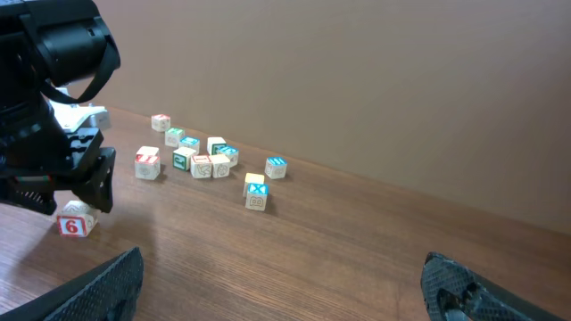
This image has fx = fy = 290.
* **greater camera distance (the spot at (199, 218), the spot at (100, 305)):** spot at (199, 218)
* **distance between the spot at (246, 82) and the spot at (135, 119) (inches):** 11.5
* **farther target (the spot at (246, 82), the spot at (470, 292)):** spot at (246, 82)
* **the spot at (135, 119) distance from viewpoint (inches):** 27.1
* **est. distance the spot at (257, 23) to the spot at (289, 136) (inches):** 9.5
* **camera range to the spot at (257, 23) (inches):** 22.8
